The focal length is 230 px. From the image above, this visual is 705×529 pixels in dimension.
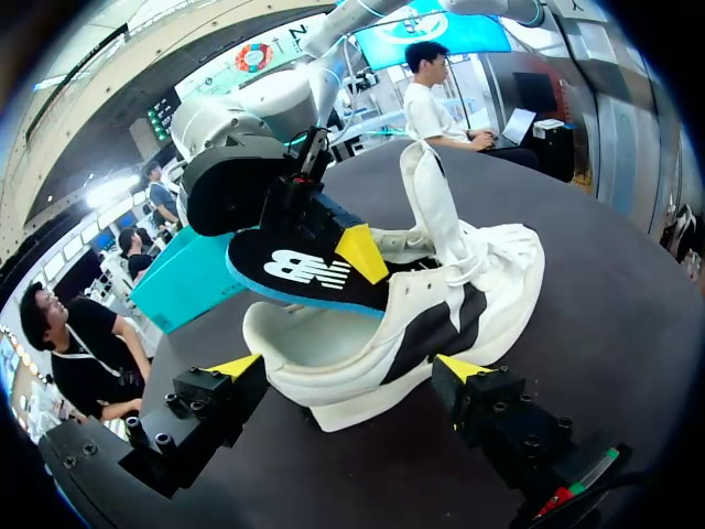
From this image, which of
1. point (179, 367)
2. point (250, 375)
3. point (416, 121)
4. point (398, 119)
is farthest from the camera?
point (398, 119)

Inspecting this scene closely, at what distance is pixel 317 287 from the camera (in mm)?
128

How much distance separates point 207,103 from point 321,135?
190mm

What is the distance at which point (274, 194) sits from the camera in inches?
6.65

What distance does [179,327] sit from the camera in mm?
429

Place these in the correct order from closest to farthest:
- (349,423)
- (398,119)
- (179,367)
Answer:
(349,423)
(179,367)
(398,119)

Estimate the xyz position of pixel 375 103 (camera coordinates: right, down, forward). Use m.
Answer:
(0.545, -3.633, 4.114)

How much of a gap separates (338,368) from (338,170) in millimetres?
847

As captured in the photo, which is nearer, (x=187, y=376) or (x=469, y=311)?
(x=187, y=376)

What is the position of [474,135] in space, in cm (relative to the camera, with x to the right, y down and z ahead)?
(73.1, -79.4, 106.2)

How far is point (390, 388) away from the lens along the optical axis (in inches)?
6.41

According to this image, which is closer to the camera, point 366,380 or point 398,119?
point 366,380

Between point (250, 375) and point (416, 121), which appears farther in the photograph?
point (416, 121)

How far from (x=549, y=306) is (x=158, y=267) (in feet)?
2.62

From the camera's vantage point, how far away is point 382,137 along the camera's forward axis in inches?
165.53

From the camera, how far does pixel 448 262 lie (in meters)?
0.14

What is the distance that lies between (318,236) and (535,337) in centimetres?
21.4

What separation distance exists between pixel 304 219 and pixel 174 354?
1.421ft

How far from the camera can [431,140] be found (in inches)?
38.82

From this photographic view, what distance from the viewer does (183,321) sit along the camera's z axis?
42.4 cm

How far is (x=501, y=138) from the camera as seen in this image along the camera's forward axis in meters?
1.02

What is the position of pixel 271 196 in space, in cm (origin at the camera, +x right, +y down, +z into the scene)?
(-6.2, -5.8, 17.0)

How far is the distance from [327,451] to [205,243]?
1.210 feet
